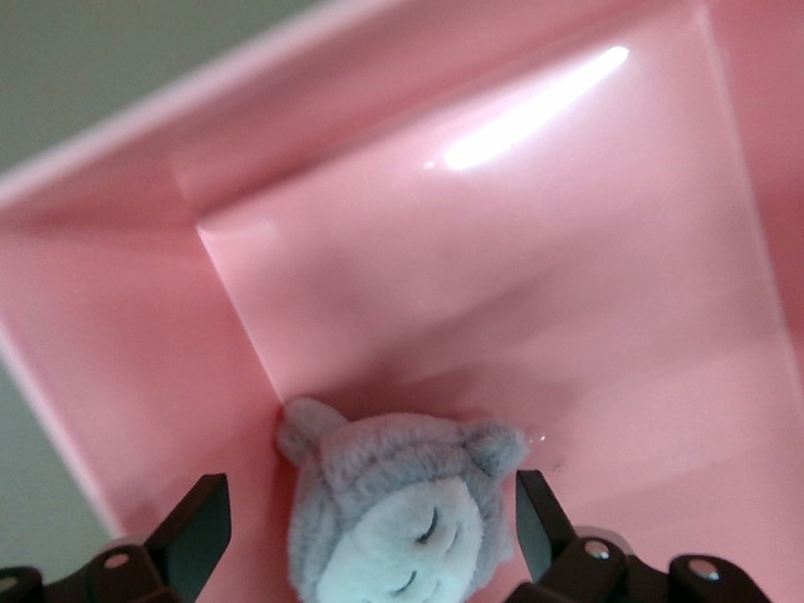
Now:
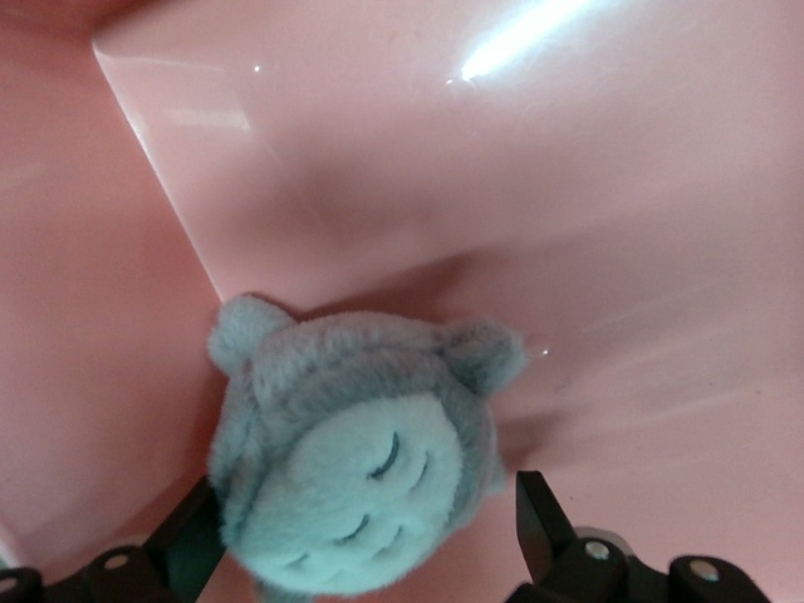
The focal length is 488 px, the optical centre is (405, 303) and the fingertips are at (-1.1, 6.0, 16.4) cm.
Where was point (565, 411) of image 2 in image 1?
[563, 485]
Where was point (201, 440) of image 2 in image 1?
[278, 515]
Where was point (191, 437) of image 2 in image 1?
[268, 513]
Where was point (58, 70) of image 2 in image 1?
[175, 249]
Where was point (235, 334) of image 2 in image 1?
[301, 430]
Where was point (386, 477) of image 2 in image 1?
[429, 542]
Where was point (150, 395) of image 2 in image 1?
[236, 477]
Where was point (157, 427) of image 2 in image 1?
[245, 505]
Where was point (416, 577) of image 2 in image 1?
out of view
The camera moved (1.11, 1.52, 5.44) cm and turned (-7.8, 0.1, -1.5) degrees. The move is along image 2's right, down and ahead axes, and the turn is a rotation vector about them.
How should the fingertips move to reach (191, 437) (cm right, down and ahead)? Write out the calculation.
In image 1: (268, 513)
Lens distortion: small
Without the rotation = (268, 513) rotated by (7.8, -0.1, 1.5) degrees = (269, 435)
Shift in x = 269 - 191 = 78 px
Pixels from centre = 269 - 405 = -136 px
Depth = (focal length * move right - pixels from centre * move ahead) / shift = (488 * 1.11 - (-136) * 5.44) / 78 = (541.68 - (-739.84)) / 78 = 1281.52 / 78 = 16.4 cm
Right of the camera = (x - centre x) * depth / focal length = (191 - 405) * 16.4 / 488 = -7.2 cm
Down from the camera = (y - centre y) * depth / focal length = (437 - 303) * 16.4 / 488 = 4.5 cm
Offset = (right, down, depth) - fingertips = (-7.2, 4.5, 16.4) - (-1.1, 6.0, 16.4) = (-6.1, -1.5, 0.0) cm
Would the fingertips close on that exact spot? no
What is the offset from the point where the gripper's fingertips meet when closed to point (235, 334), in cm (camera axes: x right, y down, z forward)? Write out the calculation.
In image 1: (301, 430)
Lens distortion: small
Without the rotation = (301, 430) rotated by (7.8, -0.1, 1.5) degrees = (300, 358)
Shift in x = 300 - 235 = 65 px
Pixels from centre = 300 - 405 = -105 px
Depth = (focal length * move right - pixels from centre * move ahead) / shift = (488 * 1.11 - (-105) * 5.44) / 65 = (541.68 - (-571.2)) / 65 = 1112.88 / 65 = 17.1 cm
Right of the camera = (x - centre x) * depth / focal length = (235 - 405) * 17.1 / 488 = -6.0 cm
Down from the camera = (y - centre y) * depth / focal length = (334 - 303) * 17.1 / 488 = 1.1 cm
Offset = (right, down, depth) - fingertips = (-6.0, 1.1, 17.1) - (-1.1, 6.0, 16.4) = (-4.9, -4.9, 0.7) cm
Would the fingertips close on that exact spot? no
